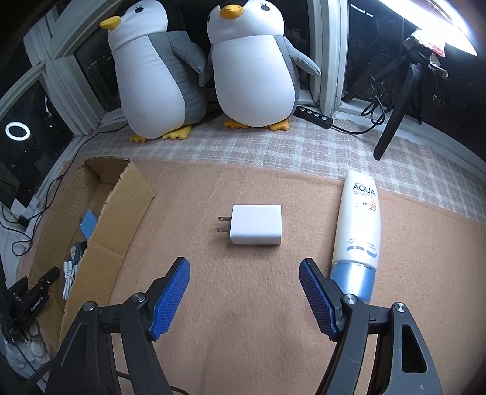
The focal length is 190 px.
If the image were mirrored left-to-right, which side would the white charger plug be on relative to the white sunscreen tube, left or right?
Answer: right
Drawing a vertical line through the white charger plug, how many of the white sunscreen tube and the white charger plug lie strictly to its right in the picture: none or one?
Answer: one
